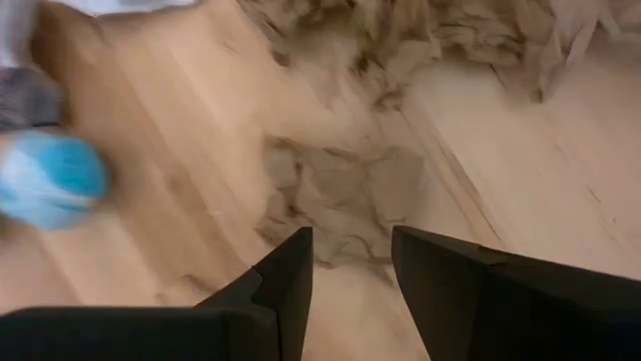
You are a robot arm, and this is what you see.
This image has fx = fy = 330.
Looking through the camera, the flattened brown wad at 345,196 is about 16 centimeters away.
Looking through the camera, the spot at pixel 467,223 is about 16 centimeters away.
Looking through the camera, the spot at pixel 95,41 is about 17 centimeters away.
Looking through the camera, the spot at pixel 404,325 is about 16 centimeters away.
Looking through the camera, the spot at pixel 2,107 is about 17 centimeters away.
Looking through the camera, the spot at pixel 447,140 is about 15 centimeters away.
